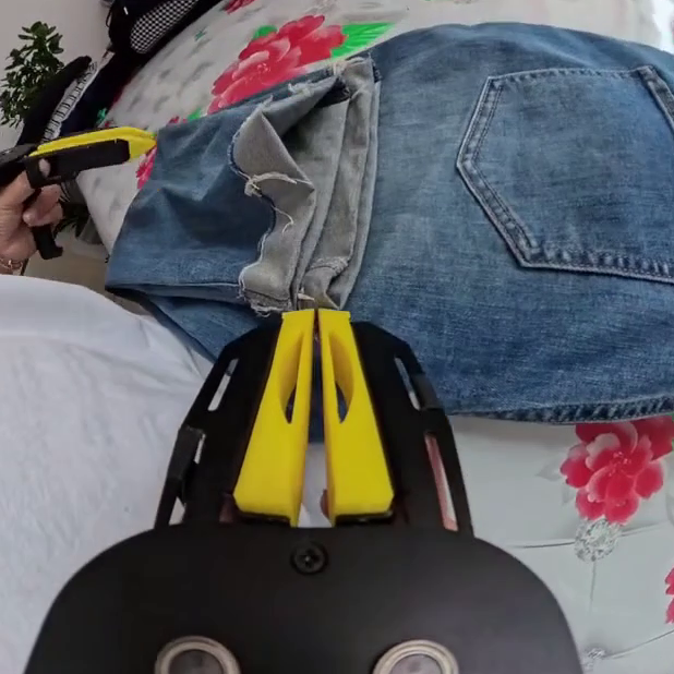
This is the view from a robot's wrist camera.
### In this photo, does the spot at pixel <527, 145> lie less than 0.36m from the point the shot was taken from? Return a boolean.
True

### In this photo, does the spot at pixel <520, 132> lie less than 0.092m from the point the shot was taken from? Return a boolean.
False

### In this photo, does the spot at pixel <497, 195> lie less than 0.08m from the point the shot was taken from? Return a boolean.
False

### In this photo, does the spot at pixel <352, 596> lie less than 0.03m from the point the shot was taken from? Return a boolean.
False

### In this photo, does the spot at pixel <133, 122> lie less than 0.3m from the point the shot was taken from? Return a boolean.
False

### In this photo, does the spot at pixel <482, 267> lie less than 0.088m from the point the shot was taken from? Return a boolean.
False

